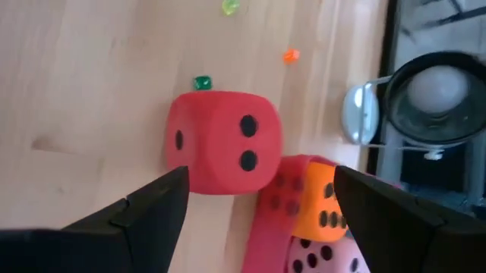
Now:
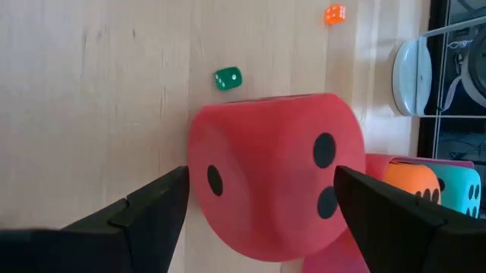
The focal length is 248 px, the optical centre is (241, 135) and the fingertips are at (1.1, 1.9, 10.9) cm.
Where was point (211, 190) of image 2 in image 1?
[175, 146]
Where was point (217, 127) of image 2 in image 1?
[185, 103]
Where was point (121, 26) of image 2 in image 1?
[137, 39]
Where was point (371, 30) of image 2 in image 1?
[324, 73]
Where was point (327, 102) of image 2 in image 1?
[254, 98]
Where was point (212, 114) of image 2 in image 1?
[184, 97]
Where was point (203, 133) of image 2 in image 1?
[178, 110]
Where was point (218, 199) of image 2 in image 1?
[178, 152]
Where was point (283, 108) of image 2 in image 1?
[224, 95]
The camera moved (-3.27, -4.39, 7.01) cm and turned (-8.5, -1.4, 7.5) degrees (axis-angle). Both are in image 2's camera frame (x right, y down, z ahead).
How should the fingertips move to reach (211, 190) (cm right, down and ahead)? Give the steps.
Same point in image 1: (175, 146)
Lens distortion: small
Without the rotation = (175, 146) rotated by (8.5, 1.4, -7.5) degrees = (181, 117)
Parallax in y = 117 - 190 = -73 px
Pixels from centre = 117 - 135 = -18 px
Depth = (focal length * move down - pixels from centre * move ahead) / parallax = (248 * (-4.39) - (-18) * 7.01) / (-73) = (-1088.72 - (-126.18)) / (-73) = -962.54 / (-73) = 13.2 cm
Right of the camera = (x - centre x) * depth / focal length = (211 - 241) * 13.2 / 248 = -1.6 cm
Down from the camera = (y - centre y) * depth / focal length = (190 - 135) * 13.2 / 248 = 2.9 cm
Offset = (right, down, depth) - fingertips = (-1.6, 2.9, 13.2) - (1.1, 1.9, 10.9) = (-2.7, 1.0, 2.3) cm
Between the fingers? no
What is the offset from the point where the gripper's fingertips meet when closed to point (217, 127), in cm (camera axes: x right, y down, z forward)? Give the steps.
Same point in image 1: (185, 103)
Lens distortion: small
Without the rotation = (185, 103) rotated by (8.5, 1.4, -7.5) degrees = (184, 72)
Parallax in y = 72 - 127 = -55 px
Pixels from centre = 72 - 135 = -63 px
Depth = (focal length * move down - pixels from centre * move ahead) / parallax = (248 * (-4.39) - (-63) * 7.01) / (-55) = (-1088.72 - (-441.63)) / (-55) = -647.09 / (-55) = 11.8 cm
Right of the camera = (x - centre x) * depth / focal length = (217 - 241) * 11.8 / 248 = -1.1 cm
Down from the camera = (y - centre y) * depth / focal length = (127 - 135) * 11.8 / 248 = -0.4 cm
Offset = (right, down, depth) - fingertips = (-1.1, -0.4, 11.8) - (1.1, 1.9, 10.9) = (-2.2, -2.3, 0.9) cm
Between the fingers? no
